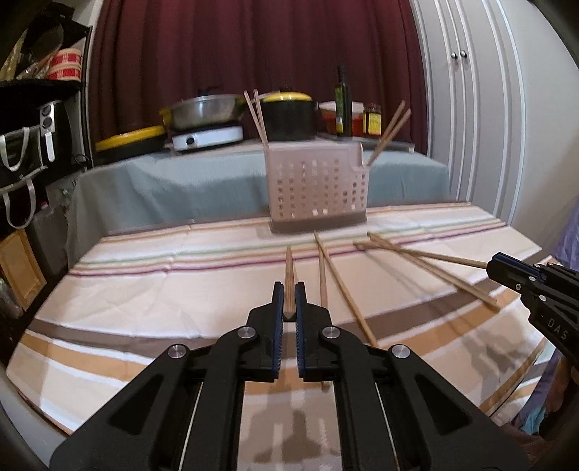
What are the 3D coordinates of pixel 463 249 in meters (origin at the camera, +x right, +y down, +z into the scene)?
(0.304, 0.026, 0.304)

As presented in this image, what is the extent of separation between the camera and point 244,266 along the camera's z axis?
307 millimetres

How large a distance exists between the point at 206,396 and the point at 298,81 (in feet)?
3.850

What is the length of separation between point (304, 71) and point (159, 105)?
0.737m

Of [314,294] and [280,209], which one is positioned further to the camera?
[280,209]

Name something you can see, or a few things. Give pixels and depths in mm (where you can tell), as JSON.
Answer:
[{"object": "basket", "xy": [315, 188], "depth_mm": 368}, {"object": "striped worktop", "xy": [145, 301], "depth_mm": 235}, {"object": "chopstick", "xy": [288, 275]}]

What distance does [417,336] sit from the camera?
0.578 ft

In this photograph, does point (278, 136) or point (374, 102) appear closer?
point (278, 136)

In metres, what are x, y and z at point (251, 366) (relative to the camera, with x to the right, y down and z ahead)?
(-0.013, 0.043, 0.063)

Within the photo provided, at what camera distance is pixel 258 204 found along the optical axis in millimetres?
588

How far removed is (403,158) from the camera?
0.611m

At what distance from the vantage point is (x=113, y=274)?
28.3 cm

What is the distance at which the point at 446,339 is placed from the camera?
0.164 m

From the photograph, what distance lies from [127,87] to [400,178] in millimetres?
1317

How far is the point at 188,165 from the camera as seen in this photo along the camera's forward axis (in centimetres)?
56.3

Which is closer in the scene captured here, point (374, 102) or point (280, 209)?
point (280, 209)

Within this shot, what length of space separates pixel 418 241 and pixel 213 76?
1116 mm

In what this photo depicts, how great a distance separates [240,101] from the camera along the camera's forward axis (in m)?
0.620
